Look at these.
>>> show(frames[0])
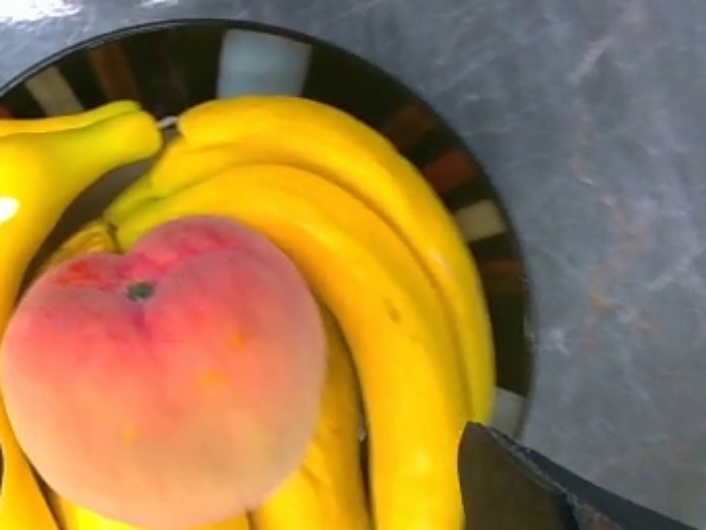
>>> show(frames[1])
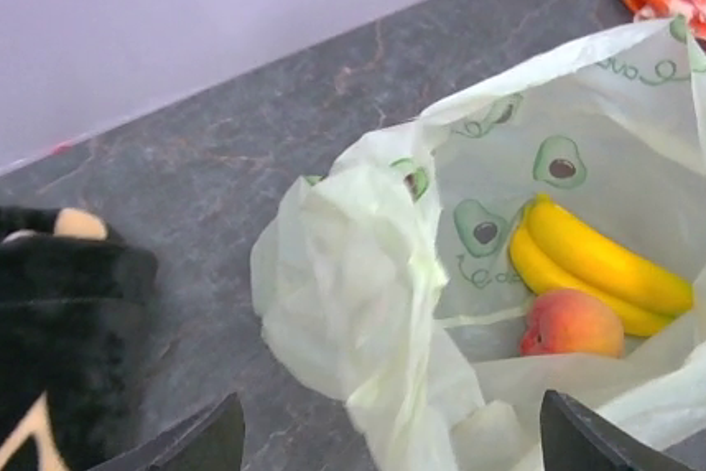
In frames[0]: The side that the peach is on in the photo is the left.
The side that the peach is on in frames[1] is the right.
